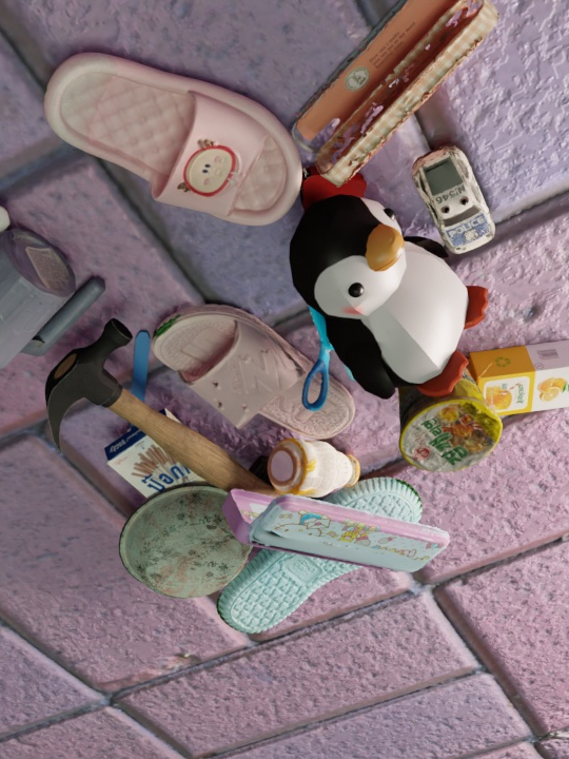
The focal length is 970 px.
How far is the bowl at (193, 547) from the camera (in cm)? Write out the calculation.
Endpoints: (118, 547), (252, 547)
Physical size ≈ 14.9 cm
Size in the image = 252 − 118 = 134 px
Depth = focal length × physical size / size in the image = 970 × 14.9 / 134 = 107.9 cm
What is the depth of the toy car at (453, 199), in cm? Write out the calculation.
Endpoints: (432, 151), (473, 250)
Physical size ≈ 9.4 cm
Size in the image = √((473 − 432)² + (250 − 151)²) = 107 px
Depth = focal length × physical size / size in the image = 970 × 9.4 / 107 = 85.2 cm
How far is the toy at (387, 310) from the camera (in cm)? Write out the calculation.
Endpoints: (300, 220), (461, 374)
Physical size ≈ 19.5 cm
Size in the image = √((461 − 300)² + (374 − 220)²) = 223 px
Depth = focal length × physical size / size in the image = 970 × 19.5 / 223 = 84.8 cm
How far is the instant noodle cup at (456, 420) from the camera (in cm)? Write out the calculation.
Endpoints: (400, 421), (502, 421)
Physical size ≈ 10.1 cm
Size in the image = 502 − 400 = 102 px
Depth = focal length × physical size / size in the image = 970 × 10.1 / 102 = 96.0 cm
